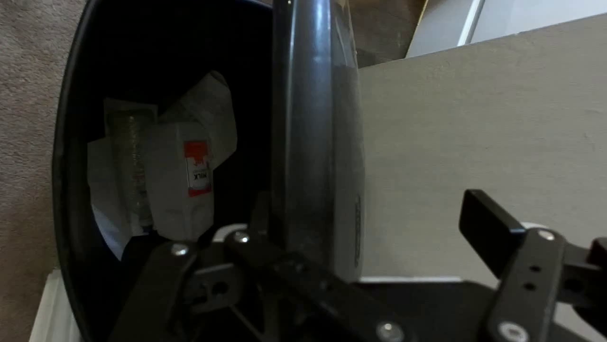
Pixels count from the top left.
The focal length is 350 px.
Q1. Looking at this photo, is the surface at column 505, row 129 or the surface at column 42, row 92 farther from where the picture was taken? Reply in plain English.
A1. Between the surface at column 505, row 129 and the surface at column 42, row 92, the object deeper in the scene is the surface at column 42, row 92.

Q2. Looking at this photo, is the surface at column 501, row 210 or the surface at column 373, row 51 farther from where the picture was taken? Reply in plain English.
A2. Between the surface at column 501, row 210 and the surface at column 373, row 51, the object deeper in the scene is the surface at column 373, row 51.

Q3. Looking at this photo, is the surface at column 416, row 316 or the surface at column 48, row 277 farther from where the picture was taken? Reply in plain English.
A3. Between the surface at column 416, row 316 and the surface at column 48, row 277, the object deeper in the scene is the surface at column 48, row 277.

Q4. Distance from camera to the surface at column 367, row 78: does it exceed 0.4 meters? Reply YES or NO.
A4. YES.

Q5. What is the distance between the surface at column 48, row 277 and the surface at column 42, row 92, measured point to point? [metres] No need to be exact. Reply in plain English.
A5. Straight-line distance, the surface at column 48, row 277 to the surface at column 42, row 92: 0.38 meters.

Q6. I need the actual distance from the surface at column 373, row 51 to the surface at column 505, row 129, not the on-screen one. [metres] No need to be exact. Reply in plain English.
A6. The distance of the surface at column 373, row 51 from the surface at column 505, row 129 is about 0.66 meters.

